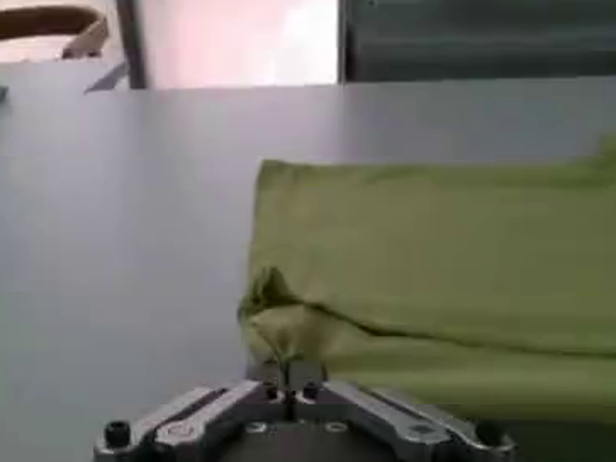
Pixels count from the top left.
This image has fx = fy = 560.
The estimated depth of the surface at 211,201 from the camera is 437 mm.
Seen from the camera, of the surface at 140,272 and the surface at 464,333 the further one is the surface at 140,272.
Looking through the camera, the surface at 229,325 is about 304 mm away.
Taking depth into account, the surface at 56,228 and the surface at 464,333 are 294 mm apart.
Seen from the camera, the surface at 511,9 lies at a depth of 1406 mm.
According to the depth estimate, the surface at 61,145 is 553 mm from the camera.
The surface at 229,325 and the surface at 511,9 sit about 1356 mm from each other.
